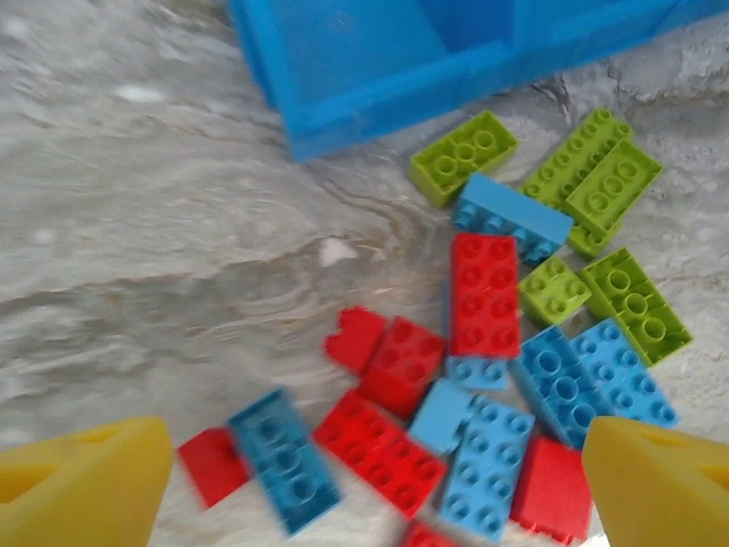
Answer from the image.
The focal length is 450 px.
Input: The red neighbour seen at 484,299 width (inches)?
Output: 1.3 in
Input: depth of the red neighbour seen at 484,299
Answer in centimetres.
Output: 22.8 cm
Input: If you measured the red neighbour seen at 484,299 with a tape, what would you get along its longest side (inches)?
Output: 2.5 in
